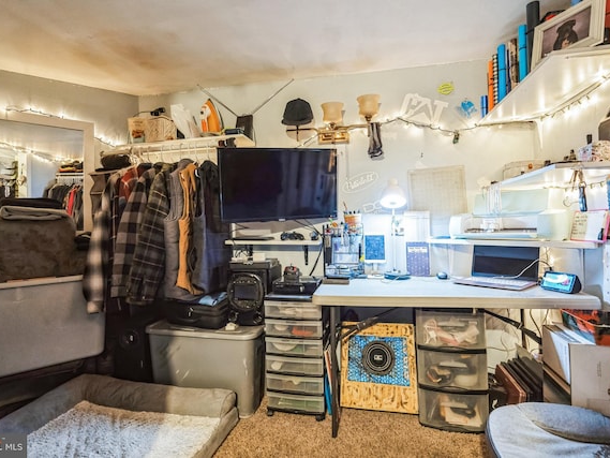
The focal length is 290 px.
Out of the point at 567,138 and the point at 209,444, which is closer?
the point at 209,444

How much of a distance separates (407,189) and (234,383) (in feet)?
6.04

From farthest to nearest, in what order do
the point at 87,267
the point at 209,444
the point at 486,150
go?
the point at 486,150 → the point at 87,267 → the point at 209,444

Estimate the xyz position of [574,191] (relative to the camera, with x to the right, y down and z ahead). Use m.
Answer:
(1.54, -0.22, 1.73)

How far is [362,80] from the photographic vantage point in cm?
230

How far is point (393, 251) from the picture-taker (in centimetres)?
223

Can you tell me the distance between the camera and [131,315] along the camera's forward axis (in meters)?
2.03

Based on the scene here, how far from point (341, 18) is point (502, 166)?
149 cm

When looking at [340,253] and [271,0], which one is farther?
[340,253]

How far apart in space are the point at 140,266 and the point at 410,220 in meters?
1.87

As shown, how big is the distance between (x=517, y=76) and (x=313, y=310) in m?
1.82

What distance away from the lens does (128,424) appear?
1.63 m

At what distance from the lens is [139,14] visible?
1.57 metres

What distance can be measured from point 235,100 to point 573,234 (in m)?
2.47

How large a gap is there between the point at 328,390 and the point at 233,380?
0.61 m

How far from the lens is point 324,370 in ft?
5.98

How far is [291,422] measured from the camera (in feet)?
5.80

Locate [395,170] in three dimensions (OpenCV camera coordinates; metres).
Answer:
(0.69, -0.46, 2.29)

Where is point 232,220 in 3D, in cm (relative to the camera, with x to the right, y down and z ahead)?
(-50, -6, 200)

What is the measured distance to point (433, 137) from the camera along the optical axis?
2.24 metres

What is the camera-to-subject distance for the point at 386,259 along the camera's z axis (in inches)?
87.7

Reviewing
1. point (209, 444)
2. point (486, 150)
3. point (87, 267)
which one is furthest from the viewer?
point (486, 150)

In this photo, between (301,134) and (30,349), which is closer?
(30,349)
